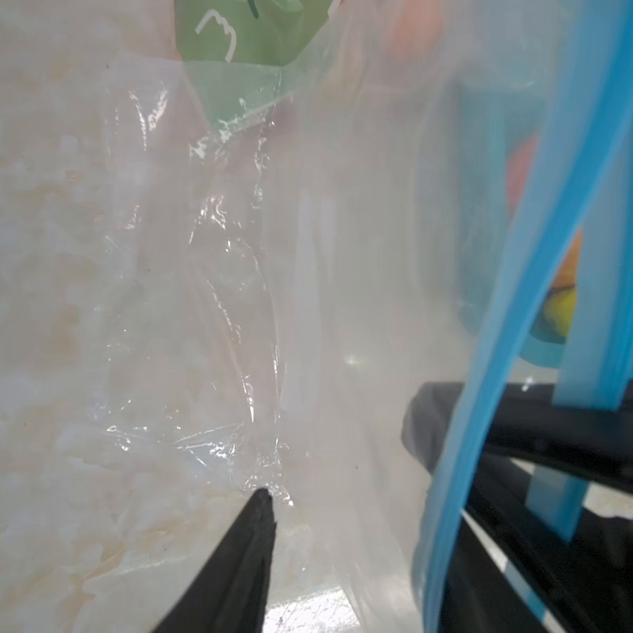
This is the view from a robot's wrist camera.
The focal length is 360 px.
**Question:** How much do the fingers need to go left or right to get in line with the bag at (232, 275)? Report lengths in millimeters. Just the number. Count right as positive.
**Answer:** -91

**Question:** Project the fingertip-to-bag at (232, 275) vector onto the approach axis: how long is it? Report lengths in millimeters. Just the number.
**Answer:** 195

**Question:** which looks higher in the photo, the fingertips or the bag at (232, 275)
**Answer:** the bag at (232, 275)

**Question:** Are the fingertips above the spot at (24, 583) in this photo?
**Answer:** yes

